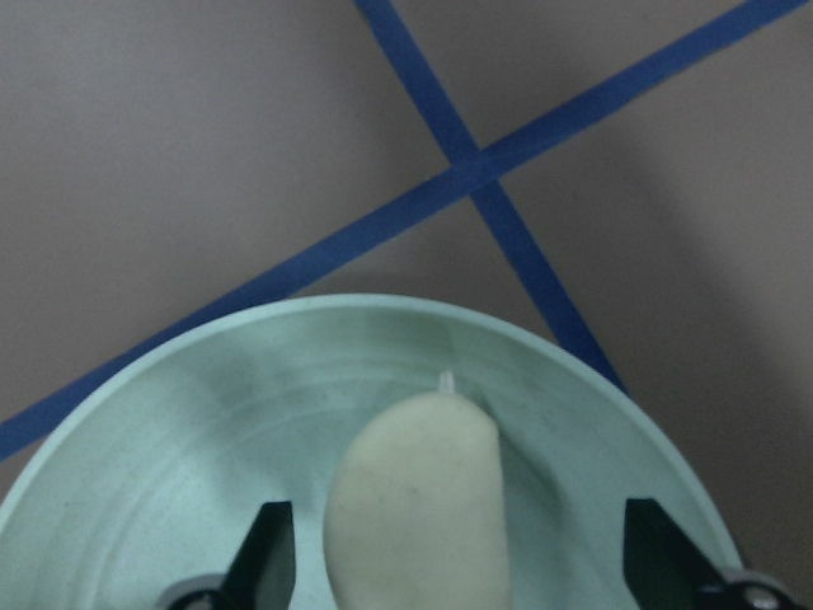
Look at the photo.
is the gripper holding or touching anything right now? No, the fingers are open and don't appear to be touching anything.
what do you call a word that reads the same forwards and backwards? A palindrome
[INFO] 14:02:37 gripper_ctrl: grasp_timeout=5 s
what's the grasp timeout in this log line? 5 s
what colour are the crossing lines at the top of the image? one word Blue
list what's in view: A pale green round dish, a pale rounded object in it, blue lines crossing on a grey-brown surface, and two dark gripper fingers.
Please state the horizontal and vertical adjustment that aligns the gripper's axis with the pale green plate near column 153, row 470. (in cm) Left: 8.4 centimeters, up: 1.2 centimeters
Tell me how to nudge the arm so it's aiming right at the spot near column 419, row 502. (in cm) Left: 1.0 centimeters, up: 1.7 centimeters
